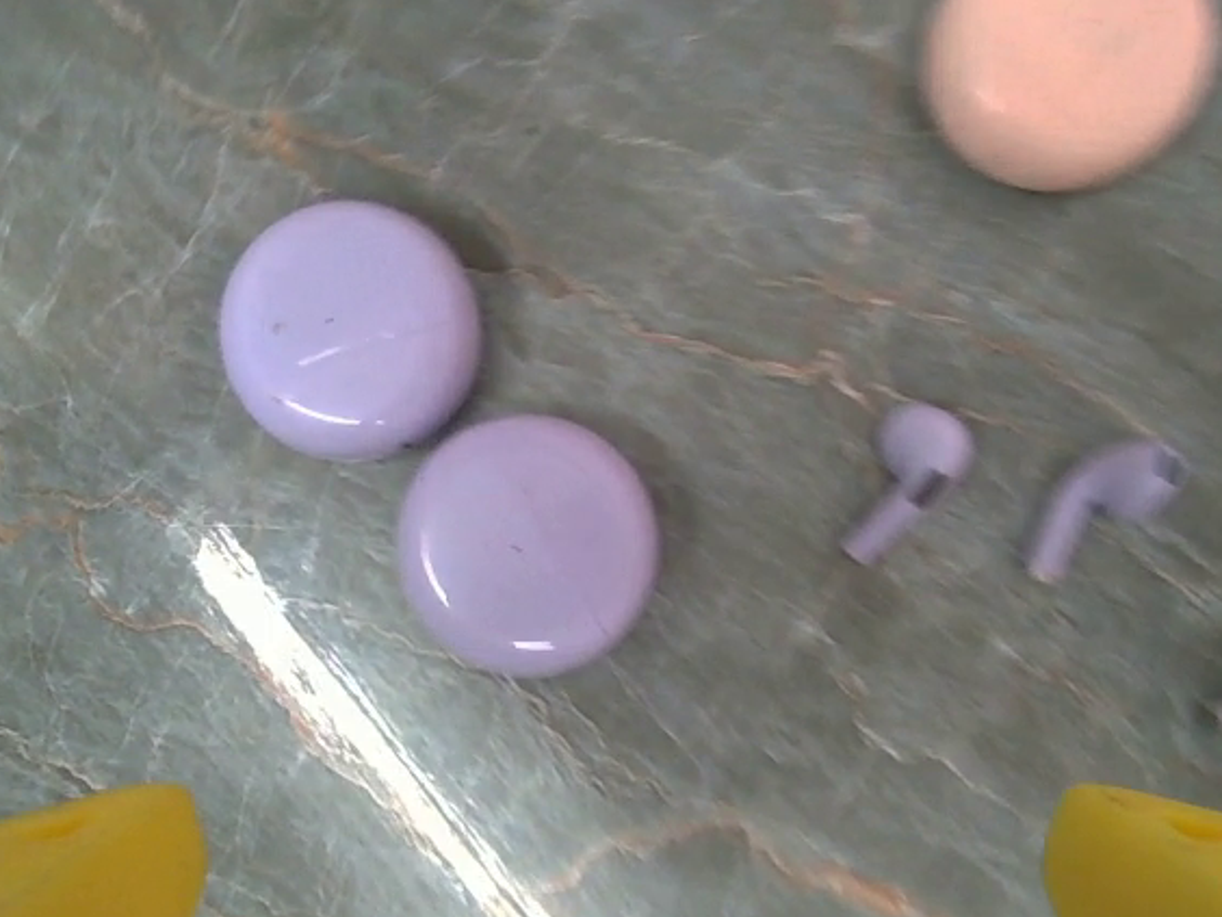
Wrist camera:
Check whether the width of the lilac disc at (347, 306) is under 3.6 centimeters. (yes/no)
No
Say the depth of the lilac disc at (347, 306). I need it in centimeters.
Depth: 15.6 centimeters.
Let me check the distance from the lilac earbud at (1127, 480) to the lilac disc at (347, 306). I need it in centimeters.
Around 14.9 centimeters, point to point.
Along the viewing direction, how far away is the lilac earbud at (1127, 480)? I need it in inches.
The camera is 6.2 inches from the lilac earbud at (1127, 480).
